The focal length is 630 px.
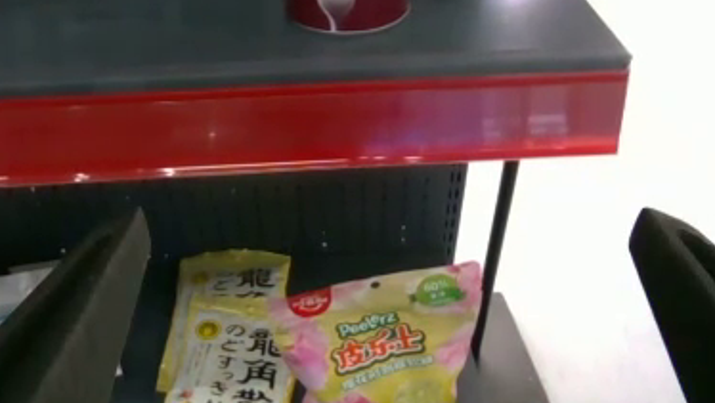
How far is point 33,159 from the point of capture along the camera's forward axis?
293mm

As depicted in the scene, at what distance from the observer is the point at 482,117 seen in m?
0.314

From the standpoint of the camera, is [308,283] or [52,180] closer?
[52,180]

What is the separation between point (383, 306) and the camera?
1.697 ft

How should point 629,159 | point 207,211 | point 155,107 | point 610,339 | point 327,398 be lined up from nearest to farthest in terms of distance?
point 155,107, point 327,398, point 207,211, point 610,339, point 629,159

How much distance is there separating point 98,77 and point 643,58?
7.551 ft

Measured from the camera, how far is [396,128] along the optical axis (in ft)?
1.016

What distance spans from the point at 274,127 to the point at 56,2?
0.553 feet

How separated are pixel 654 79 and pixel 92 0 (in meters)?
2.172

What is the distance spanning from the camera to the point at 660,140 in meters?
1.950

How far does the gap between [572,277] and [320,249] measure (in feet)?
3.067

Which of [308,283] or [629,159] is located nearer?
[308,283]

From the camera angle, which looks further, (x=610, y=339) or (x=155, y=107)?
(x=610, y=339)

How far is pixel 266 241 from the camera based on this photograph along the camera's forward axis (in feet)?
2.600

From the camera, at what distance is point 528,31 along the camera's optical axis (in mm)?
335

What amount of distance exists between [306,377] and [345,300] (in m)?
0.085

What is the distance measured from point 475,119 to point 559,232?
56.36 inches

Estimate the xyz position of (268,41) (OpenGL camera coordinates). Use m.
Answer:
(-0.045, 0.081, -0.325)

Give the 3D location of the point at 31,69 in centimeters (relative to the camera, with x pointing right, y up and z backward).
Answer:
(-15.6, 6.3, -30.3)

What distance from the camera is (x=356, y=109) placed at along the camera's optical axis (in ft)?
0.997

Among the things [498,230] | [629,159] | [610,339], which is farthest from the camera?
[629,159]

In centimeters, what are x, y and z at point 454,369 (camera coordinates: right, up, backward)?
(8.9, -15.6, -57.5)

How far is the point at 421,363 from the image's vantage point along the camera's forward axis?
557mm
